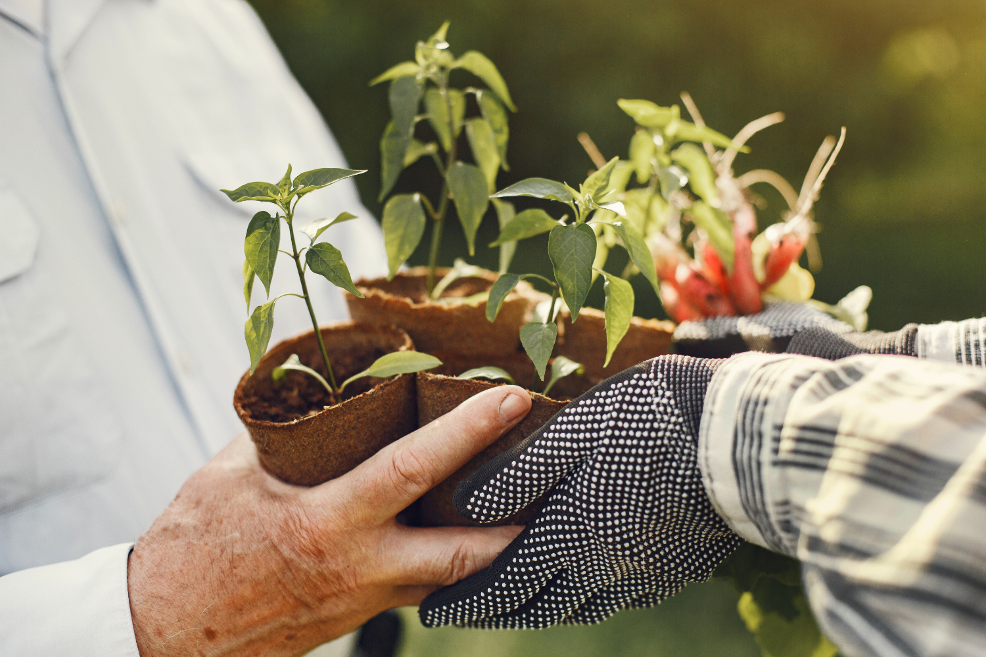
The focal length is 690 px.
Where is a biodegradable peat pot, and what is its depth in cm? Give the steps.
Pixel: (445, 315)
Opposite edges: (346, 299), (528, 320)
Size in pixels = √((528 − 346)² + (320 − 299)²) = 183 px
Real size ≈ 9.0 cm
Distance from the camera = focal length × real size / size in pixels = 690 × 9.0 / 183 = 33.9 cm
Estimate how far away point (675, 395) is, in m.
0.257
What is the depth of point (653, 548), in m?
0.278
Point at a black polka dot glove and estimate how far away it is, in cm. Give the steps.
Pixel: (597, 506)
Opposite edges: (425, 625), (718, 361)
Size in pixels = √((718 − 425)² + (625 − 361)²) = 394 px
Real size ≈ 15.7 cm
Distance from the camera = focal length × real size / size in pixels = 690 × 15.7 / 394 = 27.5 cm
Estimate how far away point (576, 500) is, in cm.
27.3
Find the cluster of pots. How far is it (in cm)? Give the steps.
Pixel: (417, 398)
Opposite edges: (242, 422), (672, 324)
Size in pixels = √((672 − 242)² + (422 − 324)²) = 441 px
Real size ≈ 21.1 cm
Distance from the camera = focal length × real size / size in pixels = 690 × 21.1 / 441 = 33.0 cm
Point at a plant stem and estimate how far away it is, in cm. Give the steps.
Pixel: (445, 194)
Opposite edges: (429, 295), (447, 84)
Size in pixels = √((447 − 429)² + (295 − 84)²) = 212 px
Real size ≈ 11.3 cm
Distance from the camera = focal length × real size / size in pixels = 690 × 11.3 / 212 = 36.8 cm
